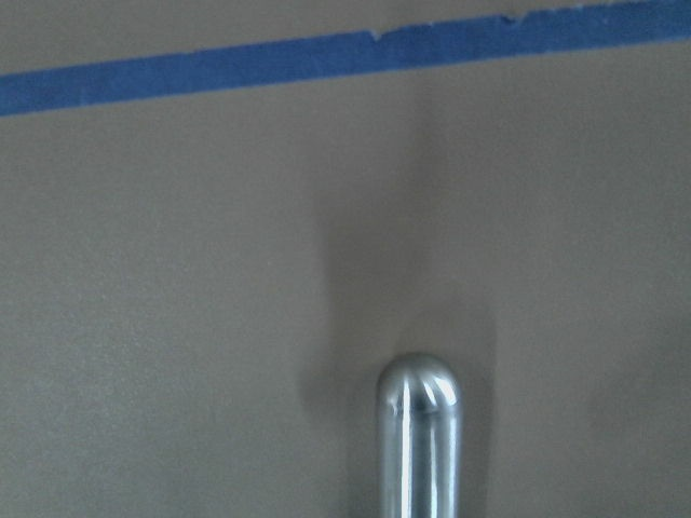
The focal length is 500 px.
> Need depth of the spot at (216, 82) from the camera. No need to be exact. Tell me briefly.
Maybe 13 cm.
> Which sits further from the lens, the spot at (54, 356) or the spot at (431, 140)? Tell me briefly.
the spot at (54, 356)
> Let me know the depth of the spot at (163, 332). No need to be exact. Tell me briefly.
The camera is 15 cm from the spot at (163, 332).
